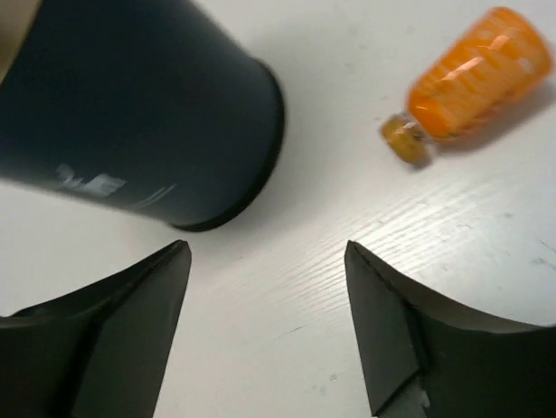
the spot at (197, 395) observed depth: 37 cm
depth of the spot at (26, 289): 60 cm
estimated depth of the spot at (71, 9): 20 cm
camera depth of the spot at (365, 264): 12 cm
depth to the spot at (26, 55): 20 cm
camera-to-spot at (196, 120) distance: 30 cm
